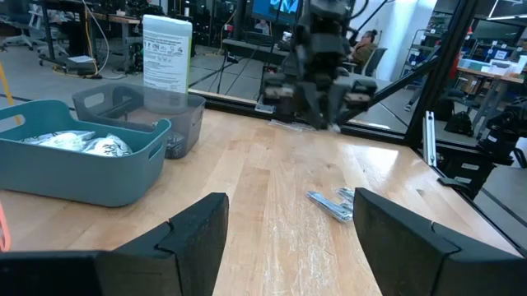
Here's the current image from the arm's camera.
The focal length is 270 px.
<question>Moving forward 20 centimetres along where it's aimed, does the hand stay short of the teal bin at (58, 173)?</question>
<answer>nope</answer>
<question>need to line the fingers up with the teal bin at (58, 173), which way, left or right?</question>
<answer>left</answer>
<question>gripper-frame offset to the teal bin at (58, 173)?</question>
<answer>left 24.2 centimetres, down 6.8 centimetres, forward 17.1 centimetres</answer>
